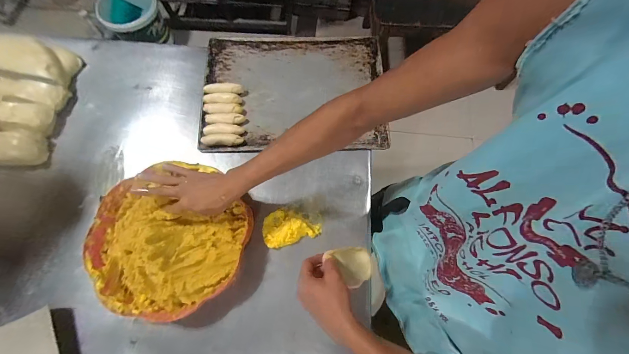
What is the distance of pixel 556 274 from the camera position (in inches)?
9.20

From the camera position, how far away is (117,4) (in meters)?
1.41

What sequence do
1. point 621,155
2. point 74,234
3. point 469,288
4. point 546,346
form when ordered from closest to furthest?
point 621,155 → point 546,346 → point 469,288 → point 74,234

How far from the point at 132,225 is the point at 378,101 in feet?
1.58

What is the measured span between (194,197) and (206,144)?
20.5cm

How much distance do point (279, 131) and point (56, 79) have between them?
0.54m

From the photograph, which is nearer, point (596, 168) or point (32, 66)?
point (596, 168)

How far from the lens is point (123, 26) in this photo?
139.4 cm

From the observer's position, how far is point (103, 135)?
653mm

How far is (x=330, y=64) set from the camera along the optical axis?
0.71 metres

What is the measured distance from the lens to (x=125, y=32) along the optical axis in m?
1.45

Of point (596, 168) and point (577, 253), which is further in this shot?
point (577, 253)

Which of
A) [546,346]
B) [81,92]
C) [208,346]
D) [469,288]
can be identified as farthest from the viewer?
[81,92]

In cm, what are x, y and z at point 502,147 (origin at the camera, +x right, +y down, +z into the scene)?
(17.0, -2.7, 24.4)

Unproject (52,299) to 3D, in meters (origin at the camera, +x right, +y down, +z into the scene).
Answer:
(-0.515, 0.241, 0.530)

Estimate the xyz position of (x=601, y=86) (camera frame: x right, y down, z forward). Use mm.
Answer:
(182, -57, 171)

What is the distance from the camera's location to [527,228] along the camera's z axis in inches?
8.88

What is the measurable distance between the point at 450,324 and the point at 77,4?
2.53 metres

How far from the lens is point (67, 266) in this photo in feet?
1.82

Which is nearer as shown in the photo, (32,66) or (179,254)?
(179,254)

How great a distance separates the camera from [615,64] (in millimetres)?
164

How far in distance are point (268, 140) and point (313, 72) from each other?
0.22 m
